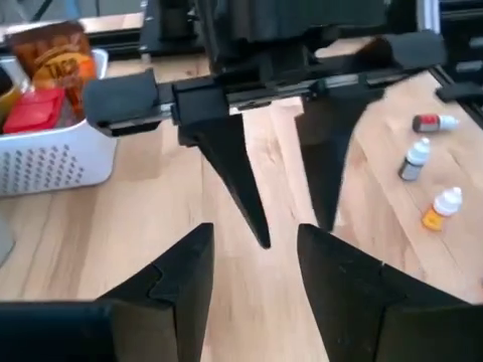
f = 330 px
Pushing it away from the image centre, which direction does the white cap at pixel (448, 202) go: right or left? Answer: right
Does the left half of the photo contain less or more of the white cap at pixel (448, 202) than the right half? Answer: less
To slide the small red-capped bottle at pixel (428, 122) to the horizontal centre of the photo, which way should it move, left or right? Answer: left
